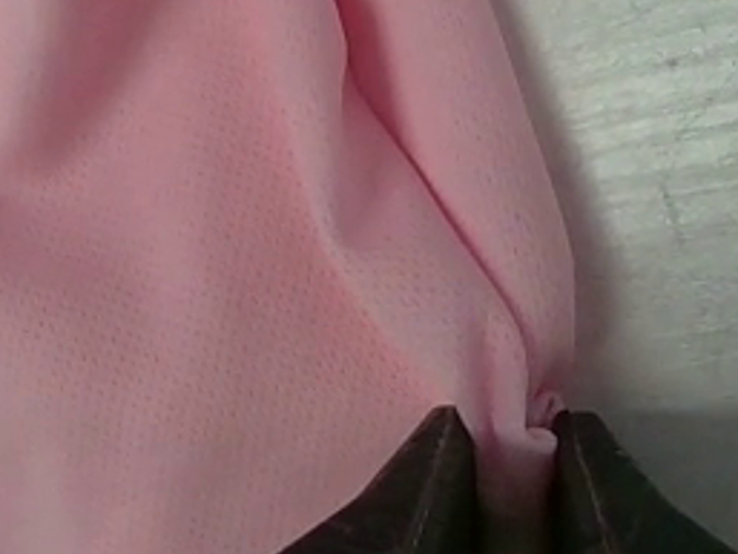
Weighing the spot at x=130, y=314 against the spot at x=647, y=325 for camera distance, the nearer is the spot at x=647, y=325.
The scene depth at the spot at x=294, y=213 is 15.9 centimetres.
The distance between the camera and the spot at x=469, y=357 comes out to 14.6 centimetres.
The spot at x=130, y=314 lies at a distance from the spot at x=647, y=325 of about 7.6 centimetres.
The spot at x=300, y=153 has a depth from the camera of 15.5 centimetres.
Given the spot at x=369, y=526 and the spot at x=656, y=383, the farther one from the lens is the spot at x=656, y=383.
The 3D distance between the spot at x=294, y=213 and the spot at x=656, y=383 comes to 5.5 centimetres.
